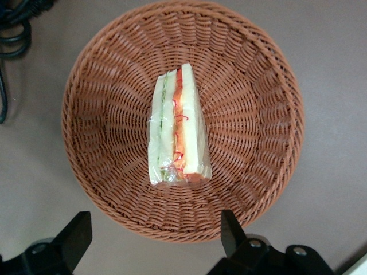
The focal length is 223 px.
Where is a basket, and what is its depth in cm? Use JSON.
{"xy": [103, 86], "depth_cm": 29.6}
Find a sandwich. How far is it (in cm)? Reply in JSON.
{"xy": [176, 131], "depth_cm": 21.7}
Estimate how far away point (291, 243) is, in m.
0.329
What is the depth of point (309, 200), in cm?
31.5
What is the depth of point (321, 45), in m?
0.280
